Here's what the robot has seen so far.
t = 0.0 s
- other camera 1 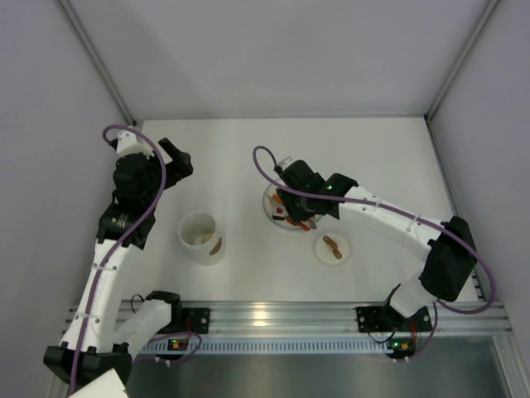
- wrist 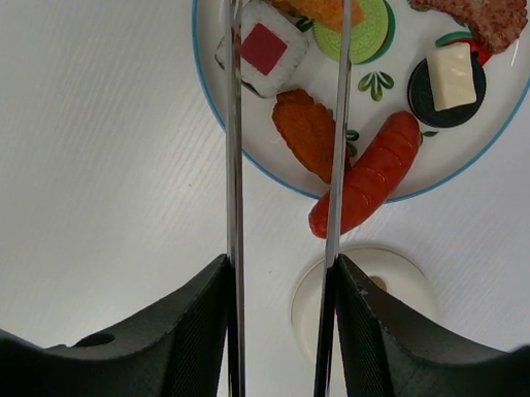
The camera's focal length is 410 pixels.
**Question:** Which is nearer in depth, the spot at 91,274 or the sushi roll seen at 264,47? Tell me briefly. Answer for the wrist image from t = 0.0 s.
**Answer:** It looks like the sushi roll seen at 264,47 is nearer.

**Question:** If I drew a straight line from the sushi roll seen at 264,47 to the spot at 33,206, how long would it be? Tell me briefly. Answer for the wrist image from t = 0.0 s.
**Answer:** My estimate is 19.2cm.

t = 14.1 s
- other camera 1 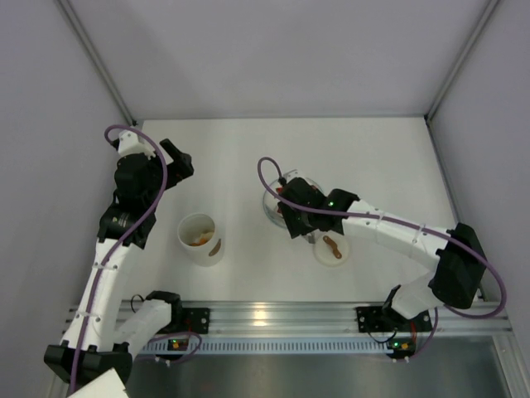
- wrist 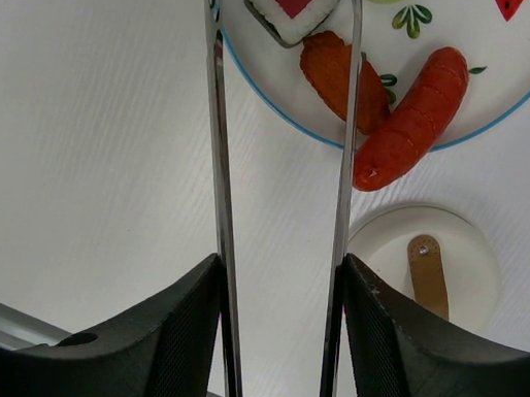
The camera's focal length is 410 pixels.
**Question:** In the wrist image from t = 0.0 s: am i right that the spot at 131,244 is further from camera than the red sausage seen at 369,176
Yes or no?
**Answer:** Yes.

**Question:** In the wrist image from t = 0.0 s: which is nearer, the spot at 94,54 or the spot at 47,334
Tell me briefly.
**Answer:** The spot at 94,54 is closest.

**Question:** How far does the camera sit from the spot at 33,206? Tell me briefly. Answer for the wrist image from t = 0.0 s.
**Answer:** 28.6cm or so.

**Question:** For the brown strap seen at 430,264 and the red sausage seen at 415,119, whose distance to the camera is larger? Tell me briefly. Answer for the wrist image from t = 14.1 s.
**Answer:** Probably the brown strap.

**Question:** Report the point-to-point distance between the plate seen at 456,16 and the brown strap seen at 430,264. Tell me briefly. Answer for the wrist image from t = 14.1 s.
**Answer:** About 14.4cm.

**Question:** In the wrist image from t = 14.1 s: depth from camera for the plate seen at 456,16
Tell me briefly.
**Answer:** I'd say 22.2cm.

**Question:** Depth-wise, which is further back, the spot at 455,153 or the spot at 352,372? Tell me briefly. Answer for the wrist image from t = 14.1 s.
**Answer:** The spot at 352,372 is farther.

